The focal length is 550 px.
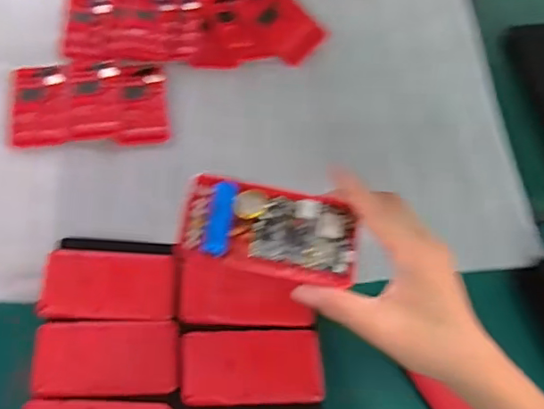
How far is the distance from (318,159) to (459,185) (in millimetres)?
147

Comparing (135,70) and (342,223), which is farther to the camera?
(135,70)

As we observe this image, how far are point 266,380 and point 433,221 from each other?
0.24 m

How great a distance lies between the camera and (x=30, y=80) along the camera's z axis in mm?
611

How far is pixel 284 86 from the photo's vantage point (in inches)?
26.25

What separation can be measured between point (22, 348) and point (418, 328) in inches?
13.52

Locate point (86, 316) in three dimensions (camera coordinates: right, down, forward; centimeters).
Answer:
(-16.6, 9.9, 47.1)

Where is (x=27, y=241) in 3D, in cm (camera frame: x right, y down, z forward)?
(-24.1, 3.6, 51.1)

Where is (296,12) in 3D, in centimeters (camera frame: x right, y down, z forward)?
(2.7, -24.1, 69.2)

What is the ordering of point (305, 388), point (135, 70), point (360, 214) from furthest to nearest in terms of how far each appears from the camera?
point (135, 70) → point (305, 388) → point (360, 214)

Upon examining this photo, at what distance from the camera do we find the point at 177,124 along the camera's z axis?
0.62 meters

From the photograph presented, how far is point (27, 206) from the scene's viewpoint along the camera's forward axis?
1.729 feet

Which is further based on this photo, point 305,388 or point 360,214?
point 305,388

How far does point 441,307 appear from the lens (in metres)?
0.35

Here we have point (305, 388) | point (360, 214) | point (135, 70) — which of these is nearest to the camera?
point (360, 214)

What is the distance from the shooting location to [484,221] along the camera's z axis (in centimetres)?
57.9

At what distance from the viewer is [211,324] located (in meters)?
0.49

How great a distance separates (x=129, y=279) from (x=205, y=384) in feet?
0.38

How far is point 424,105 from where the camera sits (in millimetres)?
632

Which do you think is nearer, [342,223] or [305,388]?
[342,223]

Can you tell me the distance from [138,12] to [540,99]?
503 millimetres

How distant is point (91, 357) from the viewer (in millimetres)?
461

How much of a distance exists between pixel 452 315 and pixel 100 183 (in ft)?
1.21
